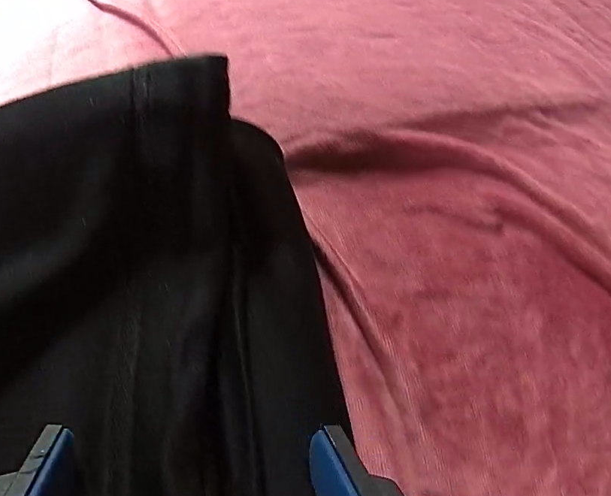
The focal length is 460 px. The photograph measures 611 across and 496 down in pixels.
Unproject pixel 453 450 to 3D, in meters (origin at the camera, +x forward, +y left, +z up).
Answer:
(0.150, -0.057, -0.069)

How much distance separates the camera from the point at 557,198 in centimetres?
21.1

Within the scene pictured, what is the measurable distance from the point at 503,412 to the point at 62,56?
1.254ft

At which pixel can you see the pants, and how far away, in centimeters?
(45, 274), 14.3 centimeters

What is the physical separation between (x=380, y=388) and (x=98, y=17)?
390 millimetres

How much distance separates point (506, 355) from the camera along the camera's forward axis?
6.73 inches

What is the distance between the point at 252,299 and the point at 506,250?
12.1 centimetres

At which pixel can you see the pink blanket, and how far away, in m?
(533, 161), 0.228 m

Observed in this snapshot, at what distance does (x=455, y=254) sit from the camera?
200 mm

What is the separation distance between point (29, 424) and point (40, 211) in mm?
78

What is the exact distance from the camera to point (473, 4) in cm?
34.1

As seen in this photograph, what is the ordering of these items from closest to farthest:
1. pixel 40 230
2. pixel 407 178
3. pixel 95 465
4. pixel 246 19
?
pixel 95 465
pixel 40 230
pixel 407 178
pixel 246 19

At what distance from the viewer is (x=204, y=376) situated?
13.6 centimetres

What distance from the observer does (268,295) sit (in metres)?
0.160

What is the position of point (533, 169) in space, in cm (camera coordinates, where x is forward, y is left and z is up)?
(22.5, -12.4, 4.4)

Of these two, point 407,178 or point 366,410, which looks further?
point 407,178

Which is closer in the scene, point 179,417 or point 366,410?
point 179,417

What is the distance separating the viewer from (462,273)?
0.638ft

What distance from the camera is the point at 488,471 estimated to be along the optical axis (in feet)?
0.475
